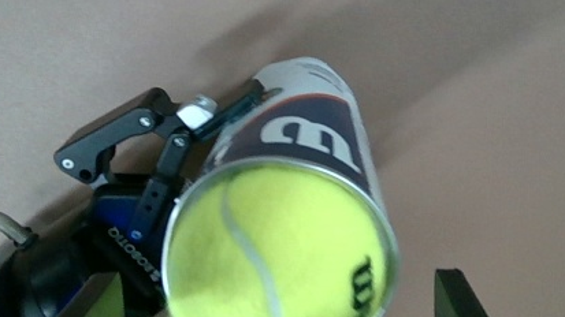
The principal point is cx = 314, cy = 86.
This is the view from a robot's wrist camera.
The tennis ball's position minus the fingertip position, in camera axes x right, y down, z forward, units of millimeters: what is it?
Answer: (-1, -8, -6)
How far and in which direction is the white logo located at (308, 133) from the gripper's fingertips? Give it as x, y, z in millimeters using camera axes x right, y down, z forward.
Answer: (9, -43, 29)
